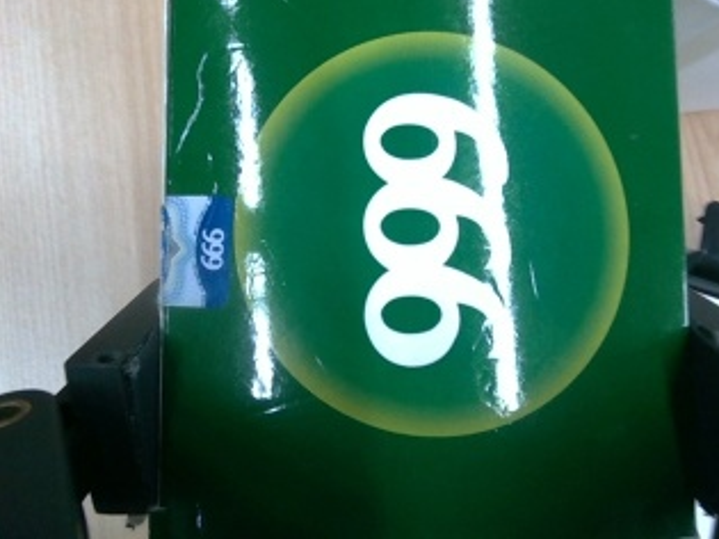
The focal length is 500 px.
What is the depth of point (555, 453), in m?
0.074
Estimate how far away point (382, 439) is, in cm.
7.3
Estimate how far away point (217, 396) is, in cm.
7.3
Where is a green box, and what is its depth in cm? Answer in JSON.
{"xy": [425, 282], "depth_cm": 7.4}
